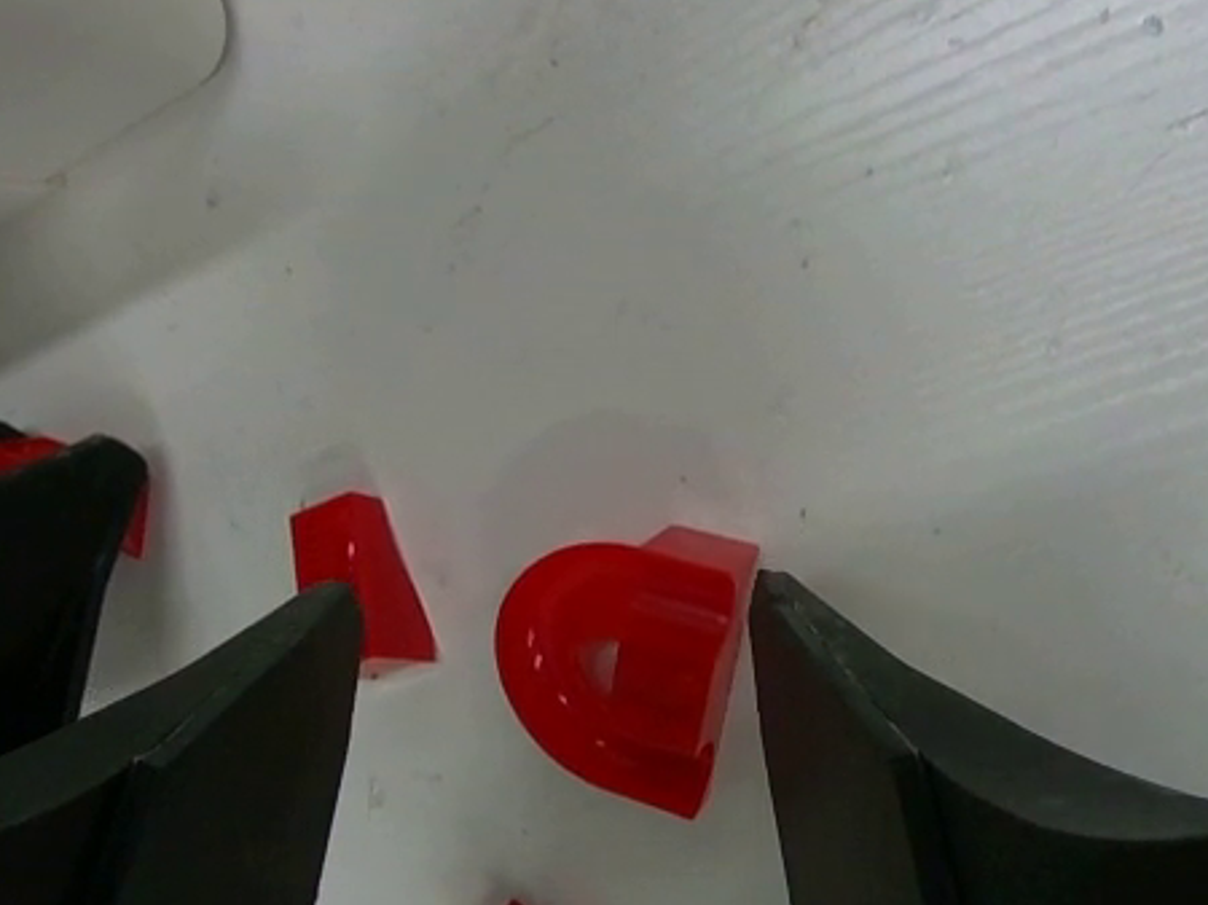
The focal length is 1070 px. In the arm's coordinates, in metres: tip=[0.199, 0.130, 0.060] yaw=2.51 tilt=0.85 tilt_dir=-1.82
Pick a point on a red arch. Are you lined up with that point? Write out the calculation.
Red arch: pixel (613, 670)
Where the gripper would land if lowered vertically: (627, 561)
Gap right in the picture ≈ -0.007 m
Gap up in the picture ≈ -0.021 m
Picture right, in the arm's axes = (cos(yaw), sin(yaw)) = (cos(2.51), sin(2.51)) = (-0.807, 0.590)
Picture up, in the arm's axes = (-sin(yaw), cos(yaw)) = (-0.590, -0.807)
Move = gap right * picture right + gap up * picture up = -0.007 * (-0.807, 0.590) + (-0.021) * (-0.590, -0.807) = (0.018, 0.013) m
Goal = tip + move = (0.199, 0.130) + (0.018, 0.013) = (0.217, 0.143) m
Distance to move = sqrt(0.018^2 + 0.013^2) = 0.022 m
Lined up (within 0.02 m)? 0.022 >= 0.02, so no
